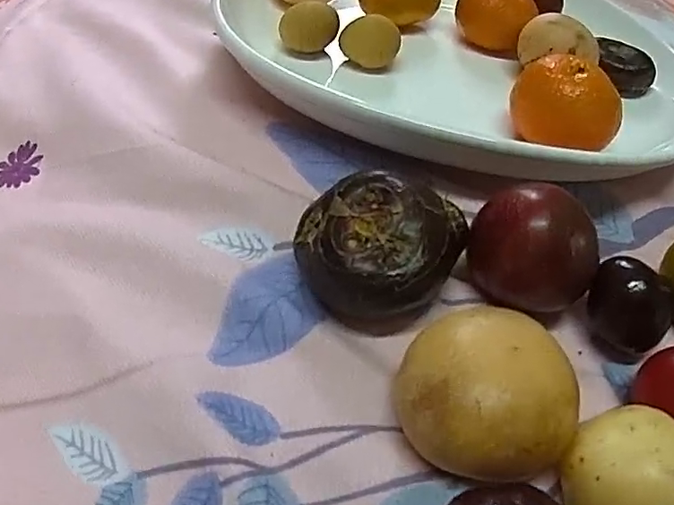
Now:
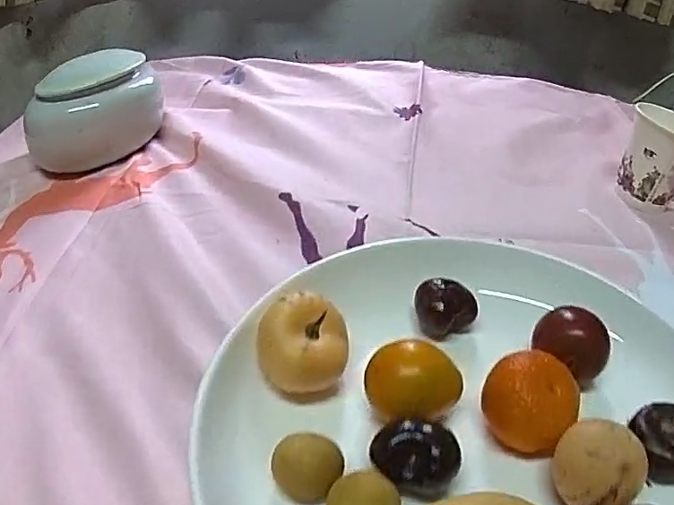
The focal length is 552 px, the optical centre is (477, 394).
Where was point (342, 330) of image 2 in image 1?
out of view
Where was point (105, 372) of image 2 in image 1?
[119, 20]
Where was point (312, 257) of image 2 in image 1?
out of view
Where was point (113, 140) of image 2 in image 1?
out of view
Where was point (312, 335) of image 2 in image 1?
out of view
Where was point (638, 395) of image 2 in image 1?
hidden
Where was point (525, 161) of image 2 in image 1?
out of view
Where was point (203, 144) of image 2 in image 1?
out of view
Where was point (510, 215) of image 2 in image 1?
out of view
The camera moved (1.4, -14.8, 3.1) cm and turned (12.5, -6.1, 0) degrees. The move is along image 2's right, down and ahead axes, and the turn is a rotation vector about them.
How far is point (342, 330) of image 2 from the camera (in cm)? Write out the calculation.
In image 1: out of view, so can't triangulate
Depth ≈ 24.4 cm
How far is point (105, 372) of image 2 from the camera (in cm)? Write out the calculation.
In image 1: (119, 20)
Lens distortion: too large to triangulate
Depth ≈ 23.7 cm
